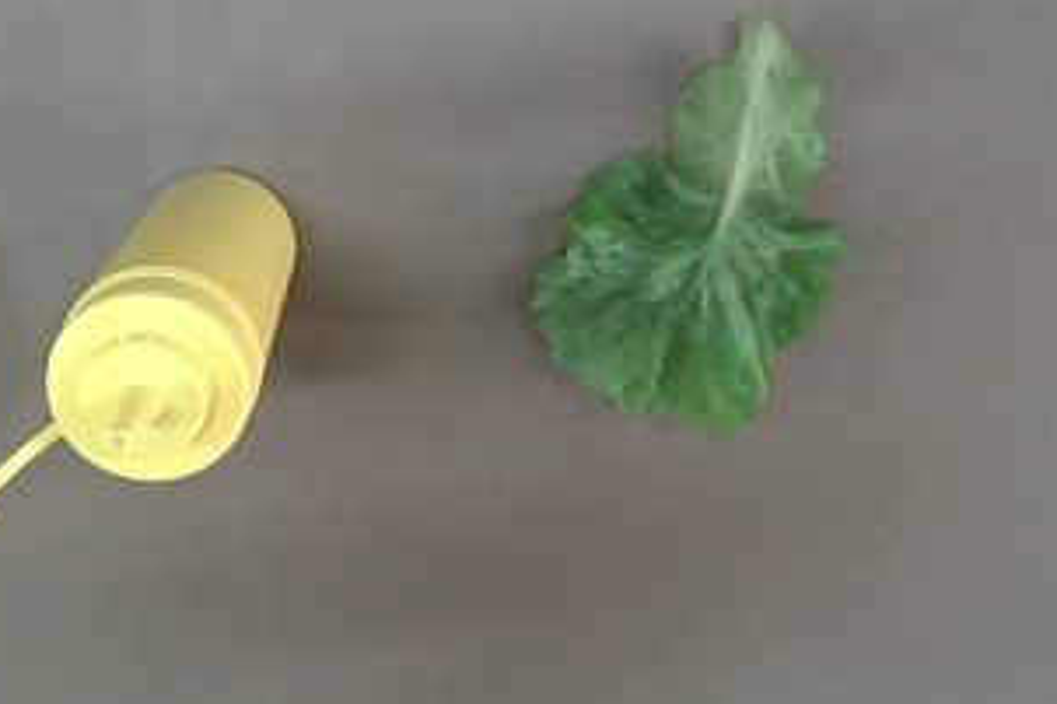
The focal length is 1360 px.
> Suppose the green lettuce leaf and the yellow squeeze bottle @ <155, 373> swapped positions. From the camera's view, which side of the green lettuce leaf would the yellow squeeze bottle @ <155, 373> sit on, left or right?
Right
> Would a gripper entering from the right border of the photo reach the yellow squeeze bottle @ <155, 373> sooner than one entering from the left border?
No
